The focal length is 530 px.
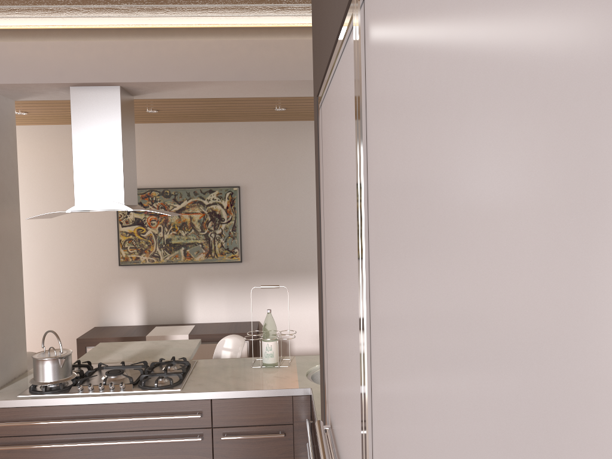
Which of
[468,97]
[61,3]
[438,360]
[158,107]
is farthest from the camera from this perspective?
[158,107]

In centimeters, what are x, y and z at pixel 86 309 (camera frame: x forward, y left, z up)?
(553, 229, -84)

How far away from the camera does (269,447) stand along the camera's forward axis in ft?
8.61

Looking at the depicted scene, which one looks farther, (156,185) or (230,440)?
(156,185)

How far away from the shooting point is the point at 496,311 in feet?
0.80

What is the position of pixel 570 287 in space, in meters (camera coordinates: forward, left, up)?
(0.18, -0.09, -0.02)

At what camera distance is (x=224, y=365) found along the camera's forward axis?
3033mm

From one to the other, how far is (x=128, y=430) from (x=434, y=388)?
2.59m

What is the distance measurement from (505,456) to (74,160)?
2.77 meters

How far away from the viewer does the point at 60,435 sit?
257 cm

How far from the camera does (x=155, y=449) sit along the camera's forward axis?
102 inches

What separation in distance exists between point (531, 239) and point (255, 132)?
17.9 feet

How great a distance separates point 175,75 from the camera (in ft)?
8.53

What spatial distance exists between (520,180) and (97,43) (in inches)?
108

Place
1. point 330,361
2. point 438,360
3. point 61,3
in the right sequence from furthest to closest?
1. point 61,3
2. point 330,361
3. point 438,360

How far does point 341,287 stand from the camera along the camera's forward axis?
2.87 ft

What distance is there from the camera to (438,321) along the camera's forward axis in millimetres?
335

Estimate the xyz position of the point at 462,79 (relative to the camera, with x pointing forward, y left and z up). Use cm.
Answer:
(28, -8, 8)

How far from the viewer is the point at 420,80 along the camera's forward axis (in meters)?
0.36

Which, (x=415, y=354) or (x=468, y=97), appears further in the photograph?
(x=415, y=354)

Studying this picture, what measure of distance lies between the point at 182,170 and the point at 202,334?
1.71 metres

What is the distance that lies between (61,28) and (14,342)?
167cm

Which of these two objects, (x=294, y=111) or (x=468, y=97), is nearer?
(x=468, y=97)
